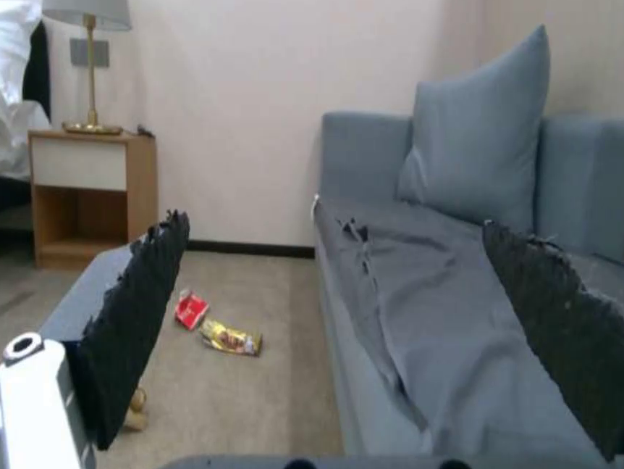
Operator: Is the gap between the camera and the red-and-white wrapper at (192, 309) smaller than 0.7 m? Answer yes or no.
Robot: no
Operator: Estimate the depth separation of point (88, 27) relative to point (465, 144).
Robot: approximately 0.21 m
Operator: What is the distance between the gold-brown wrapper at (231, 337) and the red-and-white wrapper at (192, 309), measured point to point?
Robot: approximately 0.21 m
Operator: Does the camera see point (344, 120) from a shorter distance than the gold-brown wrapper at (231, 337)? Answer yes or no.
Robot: no
